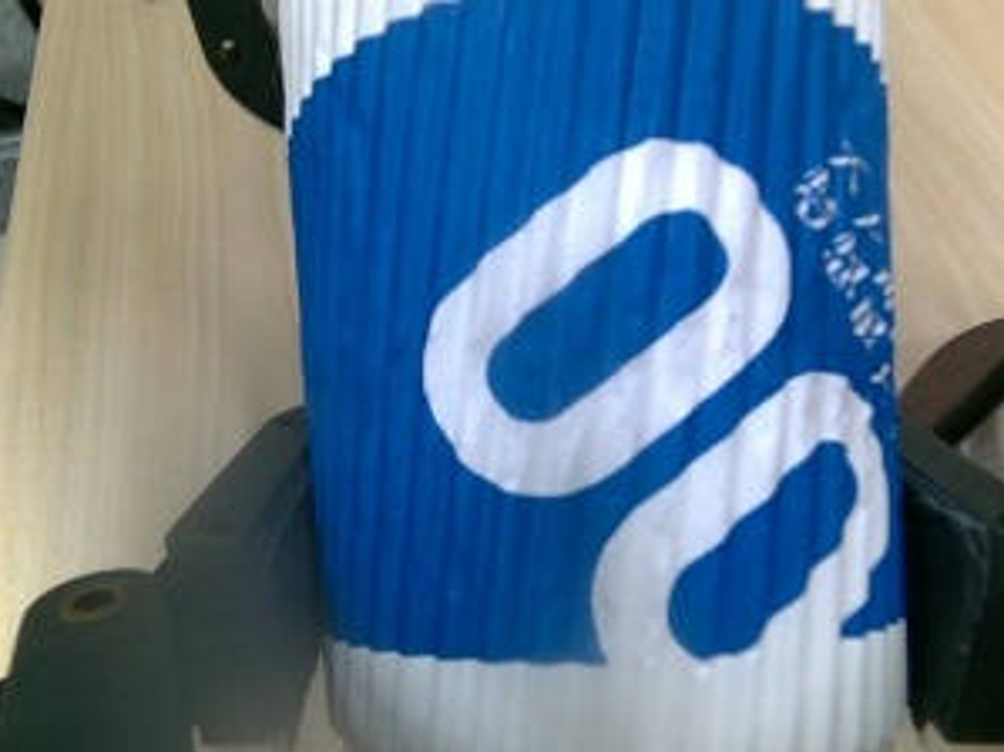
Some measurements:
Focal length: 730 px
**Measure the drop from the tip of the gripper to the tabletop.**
6.0 cm.

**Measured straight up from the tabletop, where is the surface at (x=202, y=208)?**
0.0 cm.

